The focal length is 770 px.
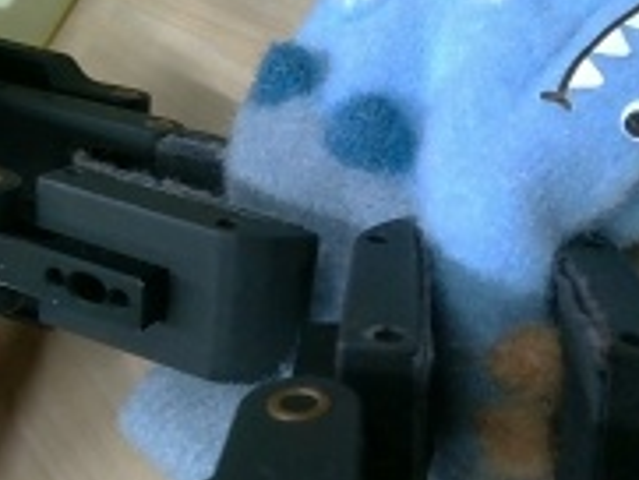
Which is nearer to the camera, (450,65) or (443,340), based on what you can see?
(443,340)

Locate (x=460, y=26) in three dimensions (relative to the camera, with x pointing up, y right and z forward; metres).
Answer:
(0.033, 0.022, 0.115)

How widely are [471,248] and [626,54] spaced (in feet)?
0.094

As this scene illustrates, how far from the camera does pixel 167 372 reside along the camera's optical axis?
0.458 ft

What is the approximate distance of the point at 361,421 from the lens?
0.066 m

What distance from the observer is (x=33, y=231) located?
0.118 metres

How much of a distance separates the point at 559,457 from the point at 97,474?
0.119m

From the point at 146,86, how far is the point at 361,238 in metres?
0.129

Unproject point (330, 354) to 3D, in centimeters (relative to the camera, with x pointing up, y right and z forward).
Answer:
(-1.3, 0.1, 8.9)

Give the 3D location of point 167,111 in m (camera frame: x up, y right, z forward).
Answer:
(0.033, -0.039, 0.203)

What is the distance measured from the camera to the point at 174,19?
215 mm

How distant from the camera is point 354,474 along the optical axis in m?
0.059

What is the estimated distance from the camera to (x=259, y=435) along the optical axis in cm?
6.4

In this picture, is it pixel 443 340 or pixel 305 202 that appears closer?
pixel 443 340

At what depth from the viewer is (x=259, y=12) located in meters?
0.190

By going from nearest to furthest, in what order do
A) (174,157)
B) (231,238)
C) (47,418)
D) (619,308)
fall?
1. (619,308)
2. (231,238)
3. (174,157)
4. (47,418)

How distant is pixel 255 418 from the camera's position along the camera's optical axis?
0.217 feet

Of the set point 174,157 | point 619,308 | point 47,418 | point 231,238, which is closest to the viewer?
point 619,308

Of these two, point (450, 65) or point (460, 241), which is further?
point (450, 65)

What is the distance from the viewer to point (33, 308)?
133mm

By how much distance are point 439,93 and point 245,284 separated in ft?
0.133

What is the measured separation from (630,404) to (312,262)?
56mm
